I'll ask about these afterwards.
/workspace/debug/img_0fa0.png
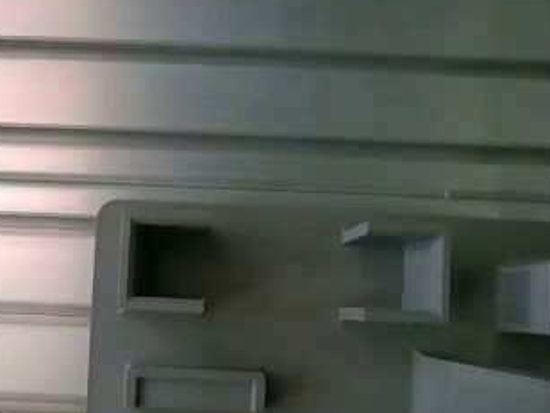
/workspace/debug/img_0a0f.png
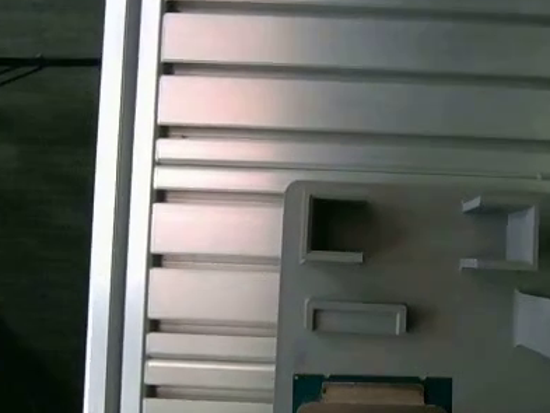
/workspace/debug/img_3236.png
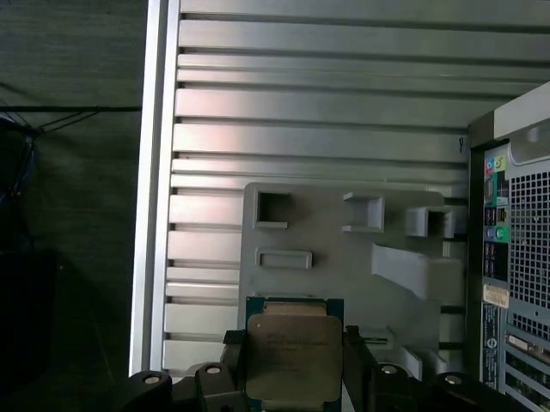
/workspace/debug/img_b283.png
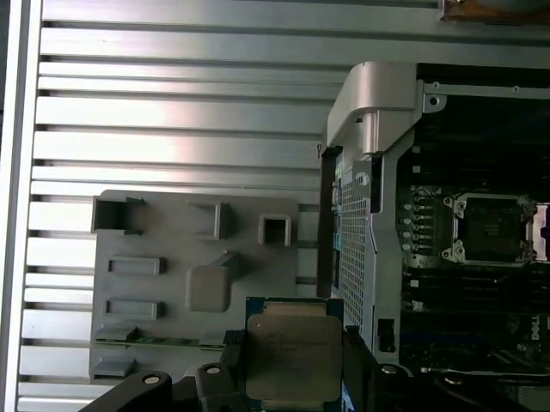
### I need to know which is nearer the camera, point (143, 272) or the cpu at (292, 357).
The cpu at (292, 357)

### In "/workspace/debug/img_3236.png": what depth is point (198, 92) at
15.0 inches

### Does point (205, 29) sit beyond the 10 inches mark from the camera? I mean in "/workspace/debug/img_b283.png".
Yes

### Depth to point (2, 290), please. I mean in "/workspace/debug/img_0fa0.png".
11.8 inches

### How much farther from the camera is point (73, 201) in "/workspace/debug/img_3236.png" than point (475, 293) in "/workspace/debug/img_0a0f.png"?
36.2 inches

